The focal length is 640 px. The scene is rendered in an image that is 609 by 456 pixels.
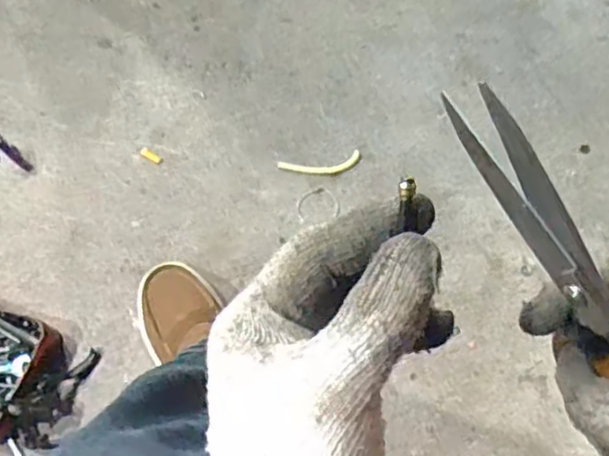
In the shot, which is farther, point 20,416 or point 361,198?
point 361,198

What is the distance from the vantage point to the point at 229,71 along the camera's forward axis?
3.272 ft

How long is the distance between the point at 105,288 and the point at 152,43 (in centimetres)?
39.6

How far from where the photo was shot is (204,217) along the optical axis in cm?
91.9

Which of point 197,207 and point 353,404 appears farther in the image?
point 197,207

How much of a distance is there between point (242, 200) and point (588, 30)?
0.611m

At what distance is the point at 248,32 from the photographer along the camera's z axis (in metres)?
1.018

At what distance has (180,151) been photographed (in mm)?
953

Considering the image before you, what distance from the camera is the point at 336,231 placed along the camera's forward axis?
10.09 inches

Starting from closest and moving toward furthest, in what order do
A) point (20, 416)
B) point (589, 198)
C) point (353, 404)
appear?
point (353, 404)
point (20, 416)
point (589, 198)

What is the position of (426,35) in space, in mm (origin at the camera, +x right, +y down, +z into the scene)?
(193, -306, 1014)

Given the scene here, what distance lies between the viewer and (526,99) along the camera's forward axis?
965mm

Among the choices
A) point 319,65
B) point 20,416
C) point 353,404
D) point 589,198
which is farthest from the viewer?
point 319,65

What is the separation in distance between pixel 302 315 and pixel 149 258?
2.198ft

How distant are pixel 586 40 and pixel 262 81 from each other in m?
0.515

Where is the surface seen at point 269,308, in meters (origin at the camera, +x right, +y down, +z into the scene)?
(-0.014, 0.032, 0.255)

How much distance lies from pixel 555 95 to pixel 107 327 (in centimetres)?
73.3

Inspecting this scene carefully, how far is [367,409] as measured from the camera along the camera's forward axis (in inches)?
9.03

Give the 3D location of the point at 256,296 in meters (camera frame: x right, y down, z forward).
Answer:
(-0.019, 0.027, 0.260)

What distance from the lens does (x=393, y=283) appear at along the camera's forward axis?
237mm

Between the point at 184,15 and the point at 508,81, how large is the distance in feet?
1.693

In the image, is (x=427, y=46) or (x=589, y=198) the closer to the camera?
(x=589, y=198)

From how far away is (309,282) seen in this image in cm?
25.8
